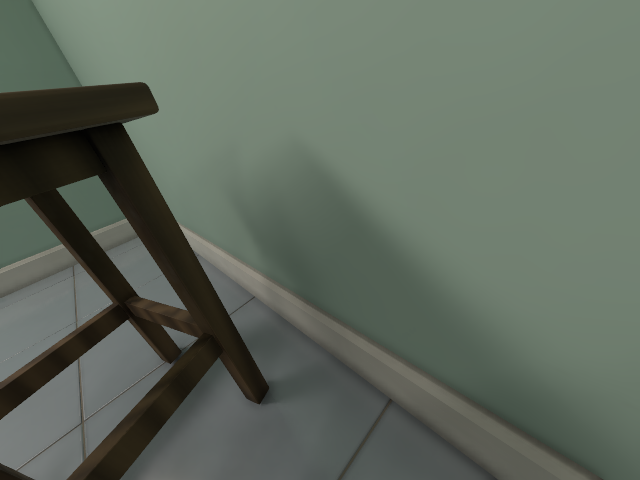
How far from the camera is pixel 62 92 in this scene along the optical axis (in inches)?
6.74

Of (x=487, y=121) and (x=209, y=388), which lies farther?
(x=209, y=388)

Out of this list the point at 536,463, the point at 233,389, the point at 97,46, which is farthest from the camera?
the point at 97,46

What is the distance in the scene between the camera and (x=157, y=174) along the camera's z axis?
0.826 meters

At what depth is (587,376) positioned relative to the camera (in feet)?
0.570

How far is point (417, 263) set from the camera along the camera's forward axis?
23.1 cm

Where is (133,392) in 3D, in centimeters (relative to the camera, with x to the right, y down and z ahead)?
(-36.1, 29.6, 48.6)

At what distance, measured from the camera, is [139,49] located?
0.434 m

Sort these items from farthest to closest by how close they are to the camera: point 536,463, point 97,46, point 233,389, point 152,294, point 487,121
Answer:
point 152,294 > point 97,46 > point 233,389 > point 536,463 > point 487,121

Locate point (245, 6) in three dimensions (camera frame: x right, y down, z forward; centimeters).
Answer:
(-6.7, -20.9, 22.5)

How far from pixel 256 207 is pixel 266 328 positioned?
28.6cm

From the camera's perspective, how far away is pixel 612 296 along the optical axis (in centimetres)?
14.2

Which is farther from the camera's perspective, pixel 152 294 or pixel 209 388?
pixel 152 294

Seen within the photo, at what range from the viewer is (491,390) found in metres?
0.245

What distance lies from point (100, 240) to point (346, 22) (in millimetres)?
1408

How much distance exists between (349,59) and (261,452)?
480 mm

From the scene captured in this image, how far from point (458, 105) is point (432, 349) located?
24.2cm

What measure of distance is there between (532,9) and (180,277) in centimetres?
33.4

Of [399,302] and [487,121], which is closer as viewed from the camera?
[487,121]

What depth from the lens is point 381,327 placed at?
0.328 meters

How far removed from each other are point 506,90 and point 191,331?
0.436 m

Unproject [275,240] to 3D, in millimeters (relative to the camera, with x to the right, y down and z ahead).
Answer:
(-76, 1, 427)

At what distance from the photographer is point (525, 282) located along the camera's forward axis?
0.172 meters
